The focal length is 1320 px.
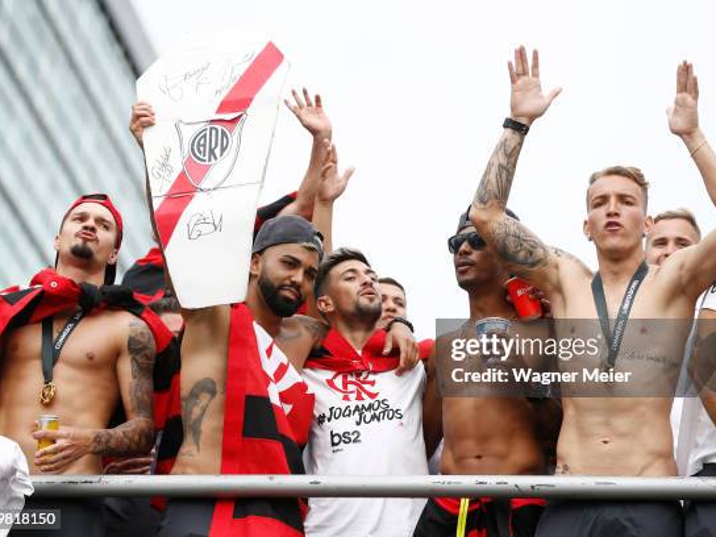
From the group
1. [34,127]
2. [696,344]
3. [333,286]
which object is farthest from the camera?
[34,127]

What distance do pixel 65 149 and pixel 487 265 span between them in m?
55.1

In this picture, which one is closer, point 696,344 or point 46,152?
point 696,344

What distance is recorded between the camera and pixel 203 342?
18.6 feet

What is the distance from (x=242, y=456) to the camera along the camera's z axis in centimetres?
554

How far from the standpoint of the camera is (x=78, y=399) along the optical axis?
231 inches

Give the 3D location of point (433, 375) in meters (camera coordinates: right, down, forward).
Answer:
(0.38, 0.54, 6.66)

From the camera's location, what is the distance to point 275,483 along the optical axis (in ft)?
17.0

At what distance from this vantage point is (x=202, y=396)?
5.57 metres

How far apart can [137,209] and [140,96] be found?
63.2m

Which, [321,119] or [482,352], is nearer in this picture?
[482,352]

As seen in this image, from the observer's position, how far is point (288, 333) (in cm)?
677

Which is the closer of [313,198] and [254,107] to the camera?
[254,107]

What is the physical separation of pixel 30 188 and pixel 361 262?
164 ft

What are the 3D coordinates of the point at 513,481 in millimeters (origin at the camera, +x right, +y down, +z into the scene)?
(604, 823, 5091)

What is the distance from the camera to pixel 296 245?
22.3ft

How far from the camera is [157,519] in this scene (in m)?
6.12

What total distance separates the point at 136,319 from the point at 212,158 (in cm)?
89

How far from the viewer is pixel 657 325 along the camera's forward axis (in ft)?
18.3

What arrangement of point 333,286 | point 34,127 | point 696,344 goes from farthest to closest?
point 34,127, point 333,286, point 696,344

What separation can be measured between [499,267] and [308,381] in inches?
45.8

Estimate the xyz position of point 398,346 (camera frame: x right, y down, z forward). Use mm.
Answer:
(203, 397, 6663)

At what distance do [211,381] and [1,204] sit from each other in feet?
158
